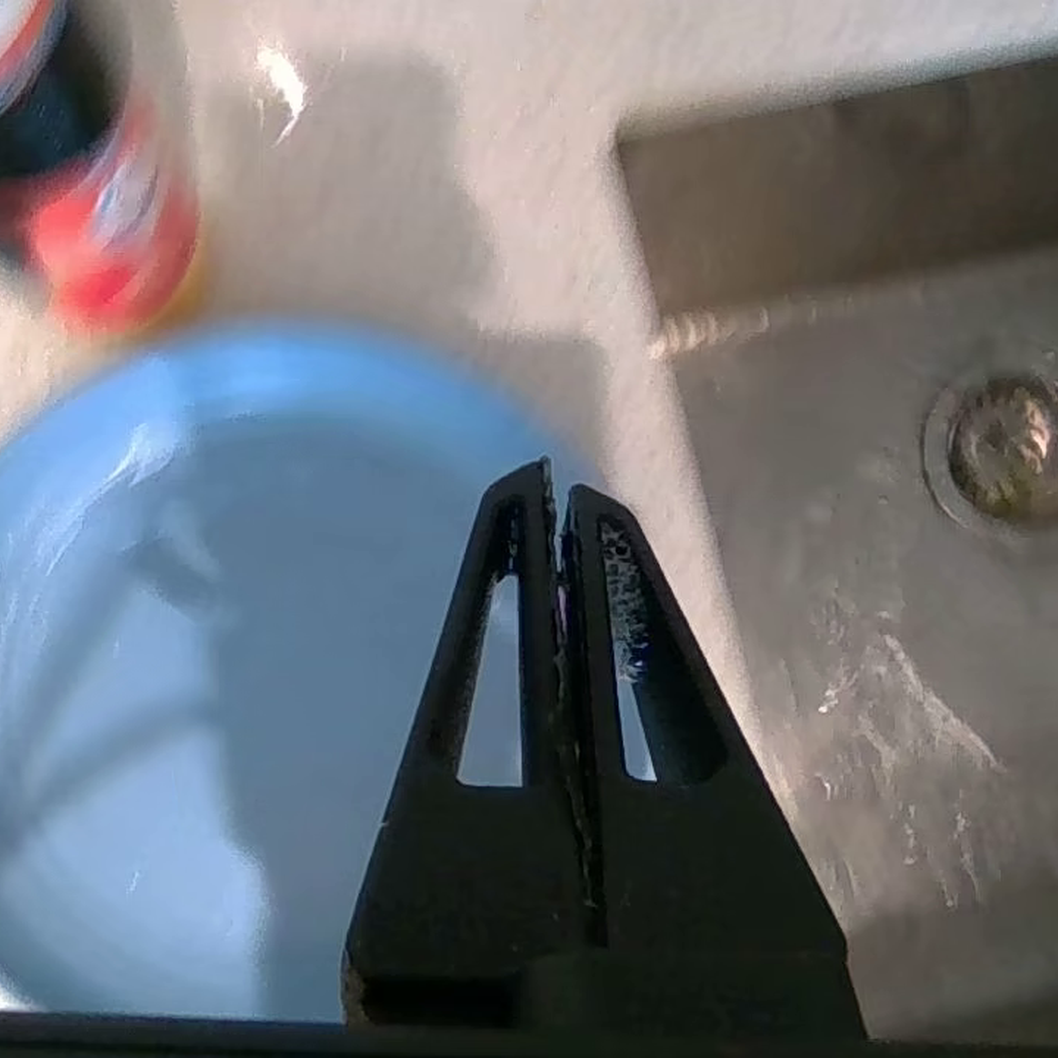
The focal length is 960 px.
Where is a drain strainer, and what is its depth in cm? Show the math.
Pixel: (1024, 438)
Edges: (1024, 362), (1024, 548)
Size in pixels = 548 − 362 = 186 px
True size ≈ 6.2 cm
Depth = focal length × true size / size in pixels = 960 × 6.2 / 186 = 32.0 cm
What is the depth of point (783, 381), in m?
0.302
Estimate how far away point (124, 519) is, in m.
0.271
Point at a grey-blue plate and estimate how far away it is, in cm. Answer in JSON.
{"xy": [177, 607], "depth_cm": 27.0}
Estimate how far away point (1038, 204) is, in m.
0.321
